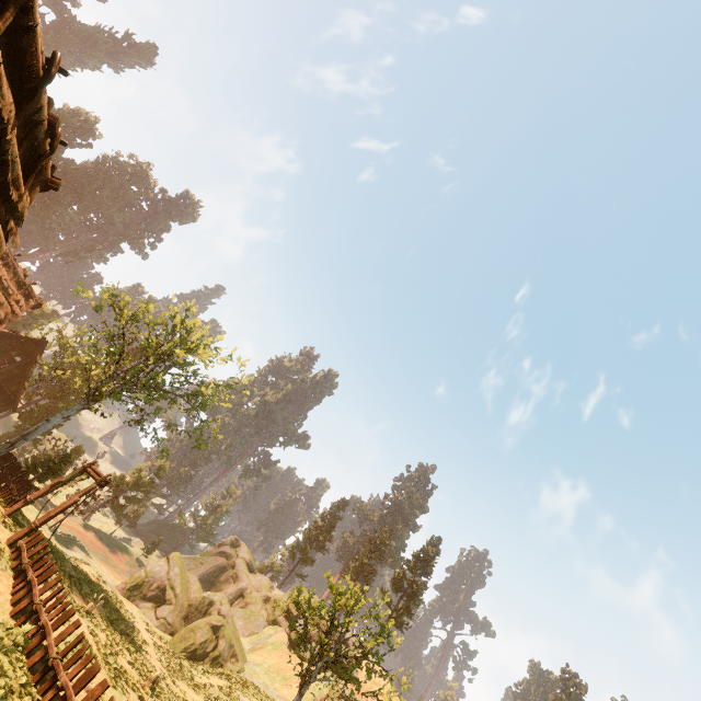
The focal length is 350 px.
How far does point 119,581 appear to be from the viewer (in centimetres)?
3481

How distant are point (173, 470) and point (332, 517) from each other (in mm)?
37203

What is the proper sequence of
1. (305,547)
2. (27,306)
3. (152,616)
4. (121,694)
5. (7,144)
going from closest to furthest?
(7,144) → (121,694) → (27,306) → (152,616) → (305,547)

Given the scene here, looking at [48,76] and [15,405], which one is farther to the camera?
[15,405]

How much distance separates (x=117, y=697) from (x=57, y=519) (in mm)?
38408

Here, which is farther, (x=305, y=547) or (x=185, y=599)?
(x=305, y=547)

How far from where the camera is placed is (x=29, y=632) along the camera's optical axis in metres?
9.98

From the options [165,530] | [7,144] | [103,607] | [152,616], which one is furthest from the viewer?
[165,530]

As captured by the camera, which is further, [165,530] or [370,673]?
[165,530]

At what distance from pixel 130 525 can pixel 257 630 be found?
98.7 feet

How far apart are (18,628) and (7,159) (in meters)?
12.8

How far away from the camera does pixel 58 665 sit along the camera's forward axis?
29.0 feet

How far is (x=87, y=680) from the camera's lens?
8.46 metres

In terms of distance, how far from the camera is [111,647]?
15.5 meters

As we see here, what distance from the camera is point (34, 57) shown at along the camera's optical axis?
5969mm

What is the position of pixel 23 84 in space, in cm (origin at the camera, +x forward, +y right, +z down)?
(615, -574, -466)

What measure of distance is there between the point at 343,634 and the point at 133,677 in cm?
1190

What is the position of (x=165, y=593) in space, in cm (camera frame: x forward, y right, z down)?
(3209, -1690, 2221)

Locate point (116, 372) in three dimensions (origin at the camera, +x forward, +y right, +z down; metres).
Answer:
(25.25, -16.85, 1.62)

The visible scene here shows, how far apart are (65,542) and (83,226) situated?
6834 centimetres

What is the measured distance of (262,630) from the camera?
38094 mm

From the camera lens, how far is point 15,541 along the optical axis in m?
13.5

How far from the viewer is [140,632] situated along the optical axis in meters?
25.5
